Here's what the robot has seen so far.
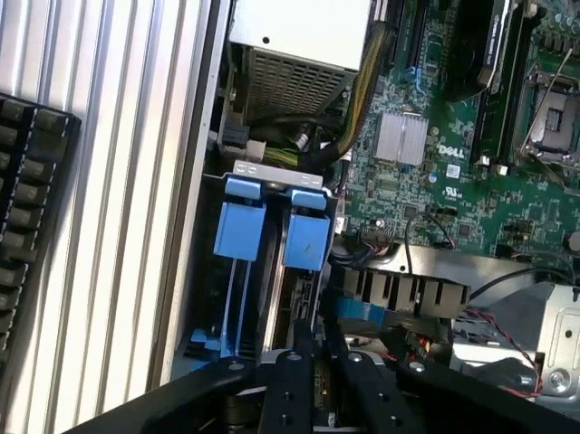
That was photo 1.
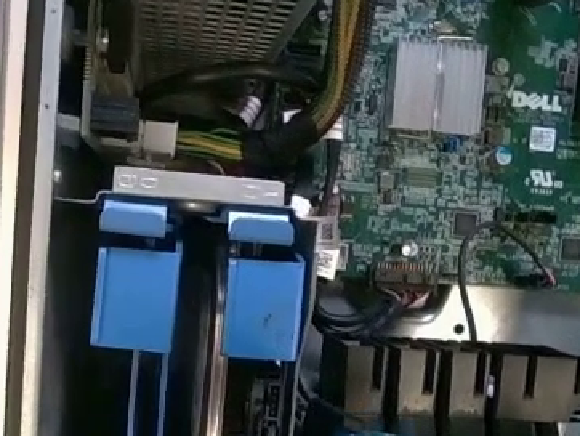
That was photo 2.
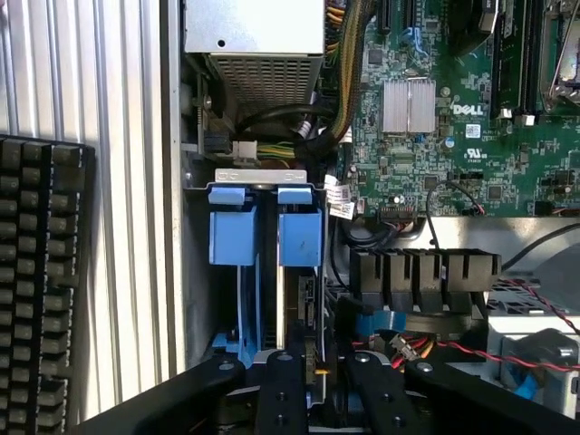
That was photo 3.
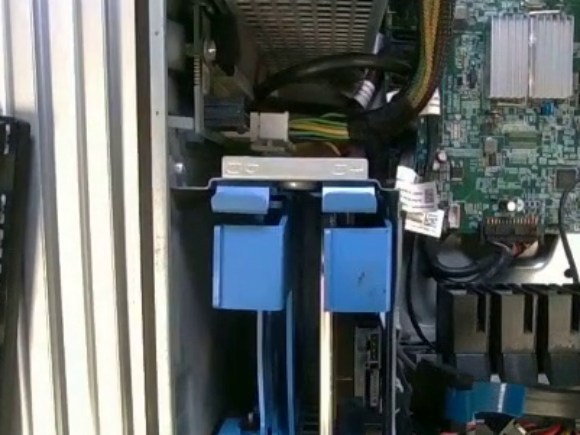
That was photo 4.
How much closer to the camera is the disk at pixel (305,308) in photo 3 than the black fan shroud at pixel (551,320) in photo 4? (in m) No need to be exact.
0.05
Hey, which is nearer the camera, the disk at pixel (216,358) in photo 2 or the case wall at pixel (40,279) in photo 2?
case wall
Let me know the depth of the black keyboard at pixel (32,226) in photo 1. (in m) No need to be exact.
0.28
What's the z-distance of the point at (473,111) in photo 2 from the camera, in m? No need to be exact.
0.32
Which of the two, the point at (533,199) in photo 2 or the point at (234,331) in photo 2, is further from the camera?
point at (533,199) in photo 2
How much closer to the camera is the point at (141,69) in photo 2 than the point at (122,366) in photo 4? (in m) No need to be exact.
0.11
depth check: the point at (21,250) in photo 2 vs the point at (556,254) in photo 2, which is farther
point at (556,254) in photo 2
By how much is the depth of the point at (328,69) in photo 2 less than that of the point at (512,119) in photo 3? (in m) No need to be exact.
0.06
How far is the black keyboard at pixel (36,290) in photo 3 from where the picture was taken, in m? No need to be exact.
0.31
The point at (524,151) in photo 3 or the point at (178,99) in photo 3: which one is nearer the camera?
point at (178,99) in photo 3
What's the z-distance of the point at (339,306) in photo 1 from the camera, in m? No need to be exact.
0.25
